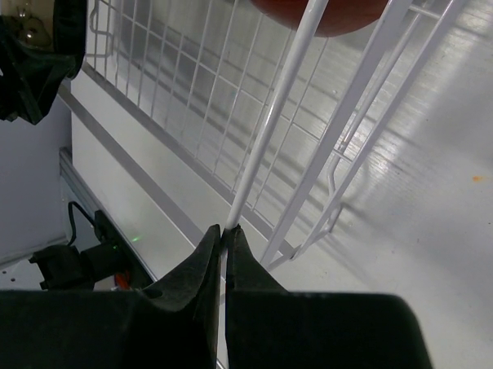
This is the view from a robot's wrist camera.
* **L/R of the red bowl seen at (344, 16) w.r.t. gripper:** right
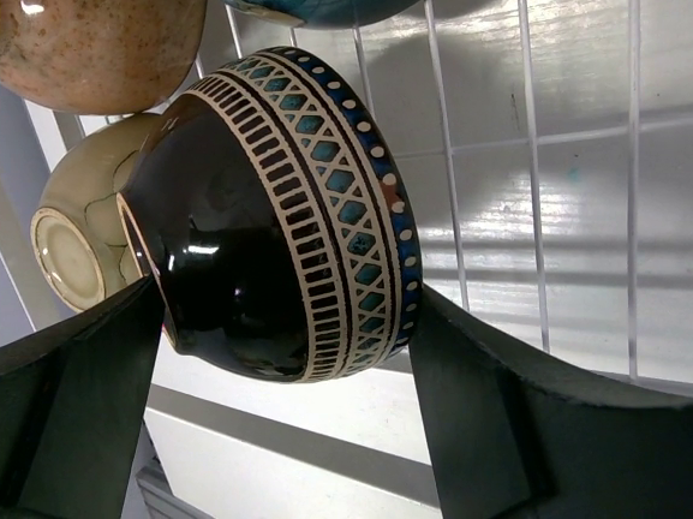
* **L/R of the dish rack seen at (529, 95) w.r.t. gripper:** right
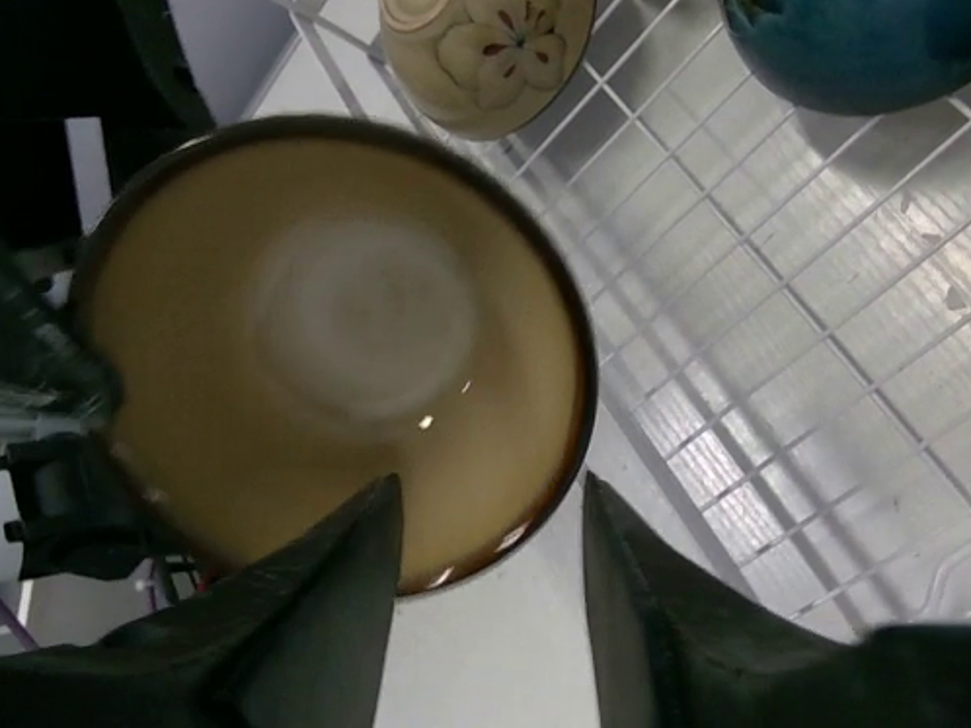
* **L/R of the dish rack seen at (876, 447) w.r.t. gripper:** right
